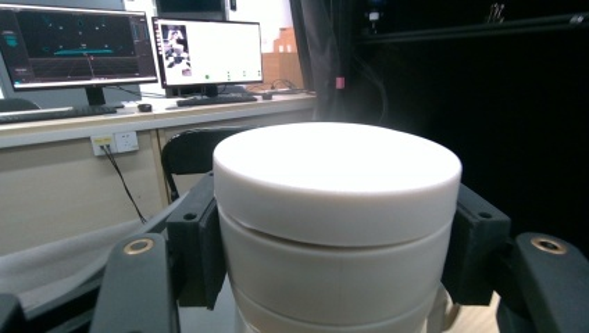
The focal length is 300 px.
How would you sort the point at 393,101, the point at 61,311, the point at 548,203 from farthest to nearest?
the point at 393,101
the point at 548,203
the point at 61,311

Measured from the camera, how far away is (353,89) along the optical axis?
162.5 cm

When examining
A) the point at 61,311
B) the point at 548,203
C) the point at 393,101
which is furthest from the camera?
the point at 393,101

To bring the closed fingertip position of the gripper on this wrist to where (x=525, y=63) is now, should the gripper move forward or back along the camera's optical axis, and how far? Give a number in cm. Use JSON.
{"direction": "forward", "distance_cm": 91.0}

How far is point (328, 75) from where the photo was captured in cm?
159.1

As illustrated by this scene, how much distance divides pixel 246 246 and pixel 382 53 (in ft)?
5.188

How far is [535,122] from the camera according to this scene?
41.16 inches

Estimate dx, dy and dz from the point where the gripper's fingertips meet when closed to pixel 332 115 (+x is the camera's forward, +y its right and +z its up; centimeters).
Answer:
(152.7, 19.6, 28.6)

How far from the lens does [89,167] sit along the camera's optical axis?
1322 mm

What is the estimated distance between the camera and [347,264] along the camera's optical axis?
0.064 metres

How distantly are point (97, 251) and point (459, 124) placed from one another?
1726 millimetres

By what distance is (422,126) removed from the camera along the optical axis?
1399 millimetres

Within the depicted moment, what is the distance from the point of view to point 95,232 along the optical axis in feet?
4.595

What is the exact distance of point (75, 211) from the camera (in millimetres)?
1335

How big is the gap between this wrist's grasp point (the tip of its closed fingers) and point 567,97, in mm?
1235

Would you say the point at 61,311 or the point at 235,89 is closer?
the point at 61,311

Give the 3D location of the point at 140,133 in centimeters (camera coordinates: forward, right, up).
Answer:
(141.2, -72.1, 15.7)

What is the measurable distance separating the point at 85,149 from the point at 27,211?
33.3 cm

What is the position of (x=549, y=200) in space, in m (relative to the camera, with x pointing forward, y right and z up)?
(1.069, 0.909, -0.119)

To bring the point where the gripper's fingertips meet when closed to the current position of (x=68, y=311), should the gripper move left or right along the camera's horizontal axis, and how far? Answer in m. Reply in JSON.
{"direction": "left", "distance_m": 0.057}

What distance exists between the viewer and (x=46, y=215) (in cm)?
127.6

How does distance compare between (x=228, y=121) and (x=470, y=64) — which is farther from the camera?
(x=228, y=121)

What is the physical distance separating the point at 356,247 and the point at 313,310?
0.019 meters

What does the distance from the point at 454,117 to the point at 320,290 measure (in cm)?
139.7

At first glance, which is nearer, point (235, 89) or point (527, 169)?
point (527, 169)

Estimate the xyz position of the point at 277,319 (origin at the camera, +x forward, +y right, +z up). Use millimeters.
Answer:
(73, -4, -37)
